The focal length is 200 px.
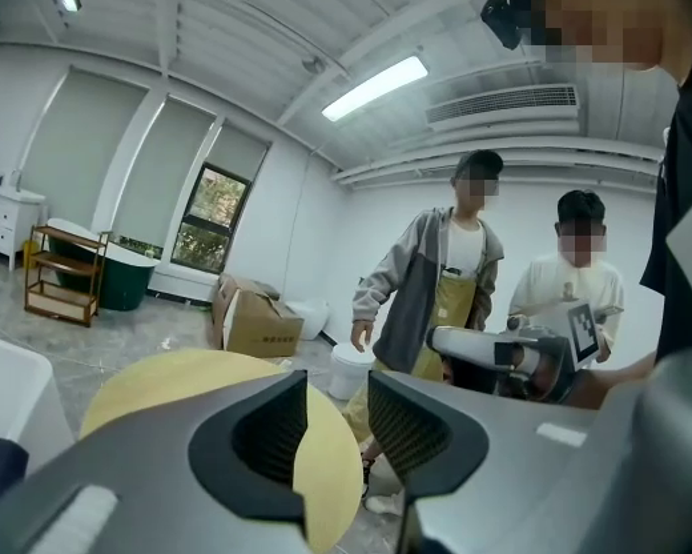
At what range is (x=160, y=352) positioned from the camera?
1.22 m

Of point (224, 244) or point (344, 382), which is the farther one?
point (224, 244)

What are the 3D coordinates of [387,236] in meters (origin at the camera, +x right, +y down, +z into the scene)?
(0.562, -0.544, 2.632)

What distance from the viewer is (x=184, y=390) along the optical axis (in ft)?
1.18

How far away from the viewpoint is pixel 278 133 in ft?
8.49

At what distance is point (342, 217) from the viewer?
11.301 feet

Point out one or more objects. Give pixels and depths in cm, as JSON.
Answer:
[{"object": "tabletop", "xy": [176, 374], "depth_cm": 39.0}]

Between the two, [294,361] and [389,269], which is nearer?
[389,269]

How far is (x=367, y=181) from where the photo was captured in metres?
3.16

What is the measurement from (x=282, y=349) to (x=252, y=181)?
2417 mm

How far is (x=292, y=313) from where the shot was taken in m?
2.18

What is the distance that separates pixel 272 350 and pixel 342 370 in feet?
2.67

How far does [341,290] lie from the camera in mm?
3001

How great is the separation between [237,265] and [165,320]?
4.112ft

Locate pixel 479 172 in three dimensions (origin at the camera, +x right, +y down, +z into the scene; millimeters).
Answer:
(500, -390, 626)

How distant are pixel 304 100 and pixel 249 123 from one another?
1111mm

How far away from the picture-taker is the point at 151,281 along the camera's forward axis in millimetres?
1932

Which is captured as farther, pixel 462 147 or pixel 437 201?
pixel 437 201
